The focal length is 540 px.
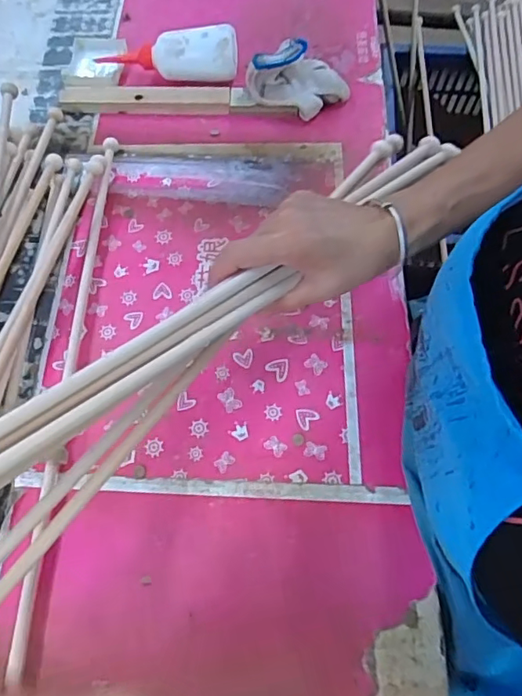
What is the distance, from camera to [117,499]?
1.529 ft

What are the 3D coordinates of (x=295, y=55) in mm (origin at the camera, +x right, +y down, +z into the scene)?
(39, -330, 594)

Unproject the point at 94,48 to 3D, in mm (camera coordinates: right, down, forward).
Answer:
(-217, -389, 668)

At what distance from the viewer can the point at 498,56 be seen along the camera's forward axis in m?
1.02

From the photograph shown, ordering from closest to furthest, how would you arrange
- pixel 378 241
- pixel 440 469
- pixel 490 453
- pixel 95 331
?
pixel 490 453 < pixel 440 469 < pixel 378 241 < pixel 95 331

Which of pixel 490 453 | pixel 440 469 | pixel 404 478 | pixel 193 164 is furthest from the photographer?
pixel 193 164

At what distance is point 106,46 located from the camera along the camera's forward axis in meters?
0.67

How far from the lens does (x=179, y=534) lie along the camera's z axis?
0.46 meters

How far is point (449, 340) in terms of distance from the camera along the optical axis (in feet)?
1.05

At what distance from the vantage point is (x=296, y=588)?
44.2 cm

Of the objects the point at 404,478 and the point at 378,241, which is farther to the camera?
the point at 404,478

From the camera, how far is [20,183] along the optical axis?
584 millimetres

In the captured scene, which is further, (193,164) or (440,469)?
(193,164)

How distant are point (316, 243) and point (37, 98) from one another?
481 millimetres

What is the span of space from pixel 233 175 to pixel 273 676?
476 mm

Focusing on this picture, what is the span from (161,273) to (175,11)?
1.364 ft

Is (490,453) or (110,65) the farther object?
(110,65)

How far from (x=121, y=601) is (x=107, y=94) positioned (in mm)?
550

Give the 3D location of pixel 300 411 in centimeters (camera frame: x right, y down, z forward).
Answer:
(3.5, 5.7, 49.9)

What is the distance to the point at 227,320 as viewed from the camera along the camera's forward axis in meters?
0.39

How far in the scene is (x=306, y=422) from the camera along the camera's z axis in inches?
19.47

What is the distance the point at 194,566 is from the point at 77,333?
24.4 centimetres

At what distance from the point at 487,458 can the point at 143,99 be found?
0.55 meters
